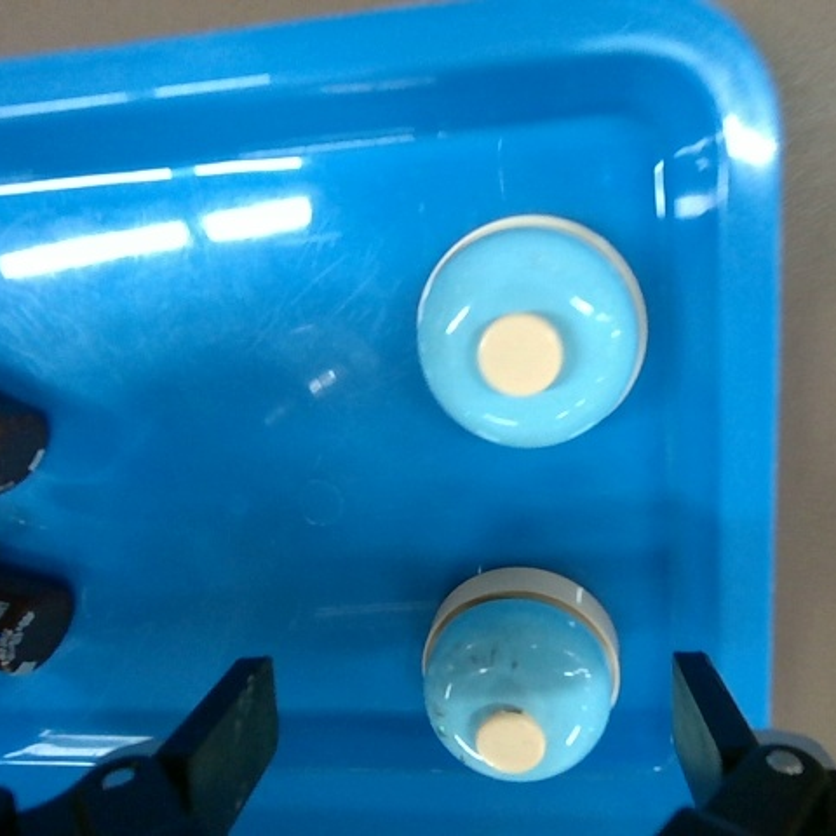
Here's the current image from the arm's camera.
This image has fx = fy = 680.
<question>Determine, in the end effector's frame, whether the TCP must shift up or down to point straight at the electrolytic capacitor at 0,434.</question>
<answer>Up.</answer>
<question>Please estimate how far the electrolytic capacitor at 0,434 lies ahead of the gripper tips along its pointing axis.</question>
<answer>Roughly 48 millimeters.</answer>
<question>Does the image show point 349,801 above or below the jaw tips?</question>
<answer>Below.</answer>
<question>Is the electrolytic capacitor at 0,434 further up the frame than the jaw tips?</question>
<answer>Yes.</answer>
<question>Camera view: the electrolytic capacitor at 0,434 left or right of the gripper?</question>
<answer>Left.</answer>
